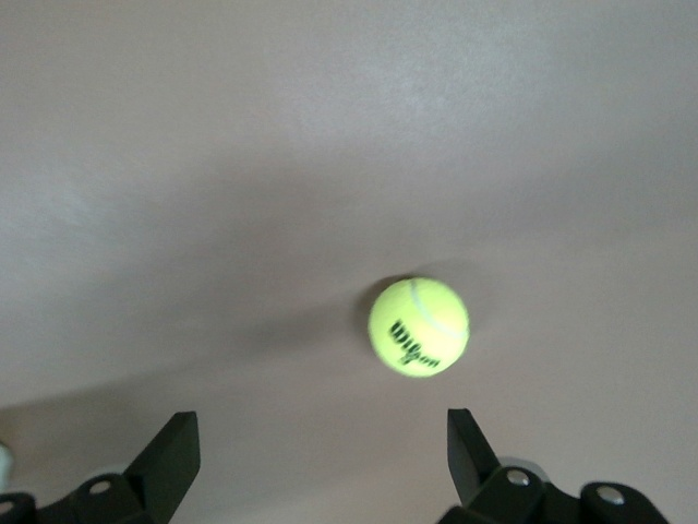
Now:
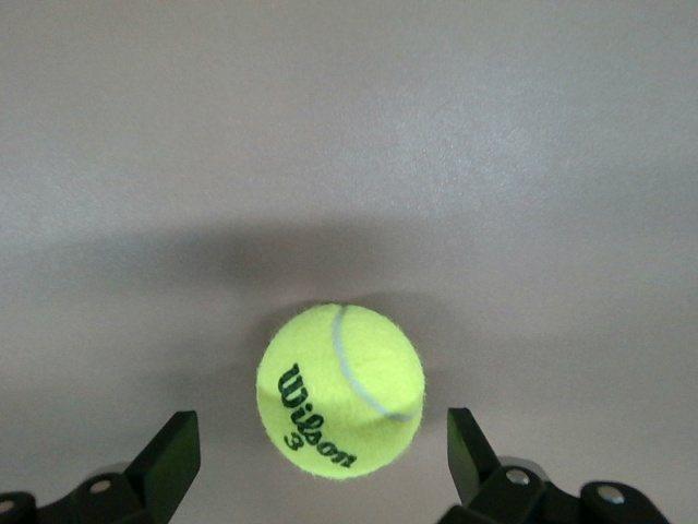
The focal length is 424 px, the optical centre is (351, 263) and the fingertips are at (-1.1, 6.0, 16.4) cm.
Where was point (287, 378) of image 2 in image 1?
[395, 328]
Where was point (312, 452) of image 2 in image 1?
[415, 364]
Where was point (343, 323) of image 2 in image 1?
[417, 292]
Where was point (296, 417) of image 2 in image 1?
[403, 348]
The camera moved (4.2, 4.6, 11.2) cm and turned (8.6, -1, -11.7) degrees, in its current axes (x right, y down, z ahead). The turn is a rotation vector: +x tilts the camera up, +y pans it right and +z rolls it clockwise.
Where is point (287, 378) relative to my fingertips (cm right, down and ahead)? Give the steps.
Match in image 1: (395, 328)
Lens distortion: small
With the camera's turn undone = (395, 328) rotated by (-8.6, 1, 11.7) degrees = (383, 404)
Parallax in x = 383 - 287 = 96 px
Pixels from centre = 383 - 351 = 32 px
Depth = (focal length * move right - pixels from centre * move ahead) / parallax = (424 * 4.2 - 32 * 11.2) / 96 = (1780.8 - 358.4) / 96 = 1422.4 / 96 = 14.8 cm
Right of the camera = (x - centre x) * depth / focal length = (287 - 351) * 14.8 / 424 = -2.2 cm
Down from the camera = (y - centre y) * depth / focal length = (378 - 263) * 14.8 / 424 = 4.0 cm
Offset = (right, down, depth) - fingertips = (-2.2, 4.0, 14.8) - (-1.1, 6.0, 16.4) = (-1.1, -2.0, -1.6) cm
Would closing now pinch that exact spot? no
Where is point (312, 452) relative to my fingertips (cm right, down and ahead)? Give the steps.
Match in image 1: (415, 364)
Lens distortion: small
With the camera's turn undone = (415, 364) rotated by (-8.6, 1, 11.7) degrees = (396, 447)
Parallax in x = 396 - 312 = 84 px
Pixels from centre = 396 - 351 = 45 px
Depth = (focal length * move right - pixels from centre * move ahead) / parallax = (424 * 4.2 - 45 * 11.2) / 84 = (1780.8 - 504) / 84 = 1276.8 / 84 = 15.2 cm
Right of the camera = (x - centre x) * depth / focal length = (312 - 351) * 15.2 / 424 = -1.4 cm
Down from the camera = (y - centre y) * depth / focal length = (452 - 263) * 15.2 / 424 = 6.8 cm
Offset = (right, down, depth) - fingertips = (-1.4, 6.8, 15.2) - (-1.1, 6.0, 16.4) = (-0.3, 0.8, -1.2) cm
Would closing now pinch that exact spot? yes
